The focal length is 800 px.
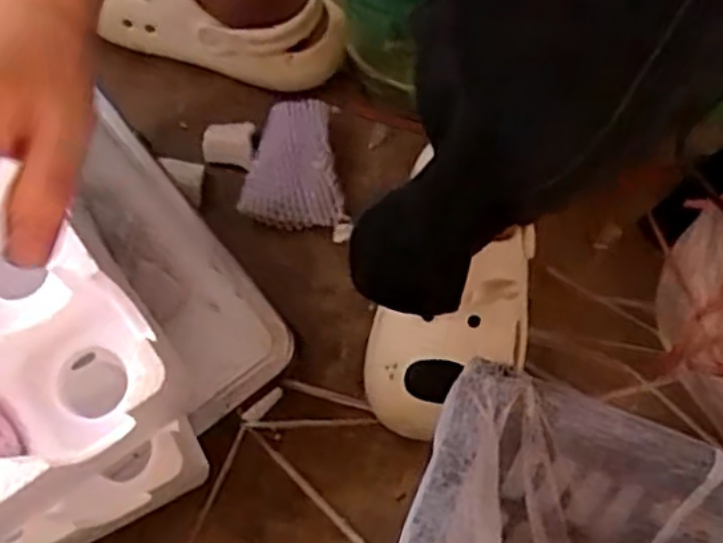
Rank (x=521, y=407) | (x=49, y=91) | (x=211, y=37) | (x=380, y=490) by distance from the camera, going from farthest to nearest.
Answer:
(x=211, y=37)
(x=380, y=490)
(x=521, y=407)
(x=49, y=91)

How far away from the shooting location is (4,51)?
27.7cm

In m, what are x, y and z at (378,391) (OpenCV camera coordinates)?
(0.012, 0.091, 0.601)

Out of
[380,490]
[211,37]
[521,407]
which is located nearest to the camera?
[521,407]

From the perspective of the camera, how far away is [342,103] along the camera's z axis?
2.384 ft

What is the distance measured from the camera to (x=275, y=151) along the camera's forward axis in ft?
2.253

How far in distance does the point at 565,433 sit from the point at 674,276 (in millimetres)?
287

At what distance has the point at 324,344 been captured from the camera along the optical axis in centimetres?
66.5

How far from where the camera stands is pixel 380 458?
24.90 inches

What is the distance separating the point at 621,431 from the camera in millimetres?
426

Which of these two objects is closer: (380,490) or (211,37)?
(380,490)

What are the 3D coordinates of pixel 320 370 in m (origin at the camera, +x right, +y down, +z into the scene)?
(-0.034, 0.082, 0.658)

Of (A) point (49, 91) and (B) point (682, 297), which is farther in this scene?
(B) point (682, 297)

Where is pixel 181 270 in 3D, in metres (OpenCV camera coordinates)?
(-0.132, 0.000, 0.577)

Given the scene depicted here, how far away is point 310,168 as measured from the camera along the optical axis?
0.690 metres

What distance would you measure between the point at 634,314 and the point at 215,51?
1.368 feet

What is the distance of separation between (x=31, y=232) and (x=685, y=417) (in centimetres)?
52.8

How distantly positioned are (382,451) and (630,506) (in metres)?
0.235

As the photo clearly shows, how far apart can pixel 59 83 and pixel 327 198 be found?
0.415 m

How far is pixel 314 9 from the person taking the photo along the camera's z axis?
70.2 centimetres

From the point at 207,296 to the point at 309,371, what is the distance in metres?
0.123

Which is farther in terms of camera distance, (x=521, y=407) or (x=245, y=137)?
(x=245, y=137)

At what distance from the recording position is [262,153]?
0.686 meters
